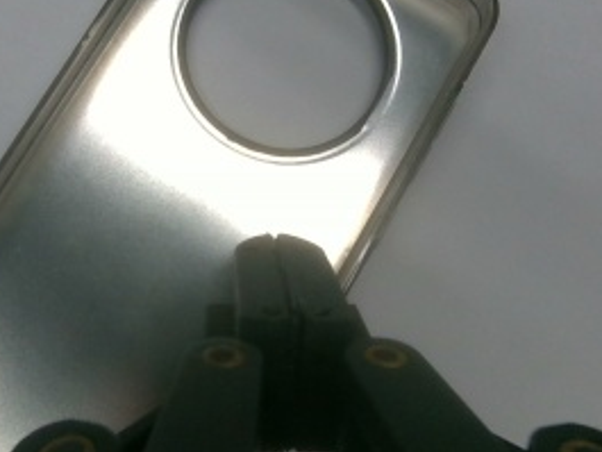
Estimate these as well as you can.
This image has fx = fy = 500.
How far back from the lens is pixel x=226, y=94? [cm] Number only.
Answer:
11.3
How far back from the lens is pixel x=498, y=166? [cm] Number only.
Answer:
13.2
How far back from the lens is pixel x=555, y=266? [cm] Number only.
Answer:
13.1
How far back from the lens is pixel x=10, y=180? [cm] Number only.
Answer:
10.0
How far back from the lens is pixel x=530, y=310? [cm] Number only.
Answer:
12.8
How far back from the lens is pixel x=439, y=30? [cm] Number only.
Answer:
13.5
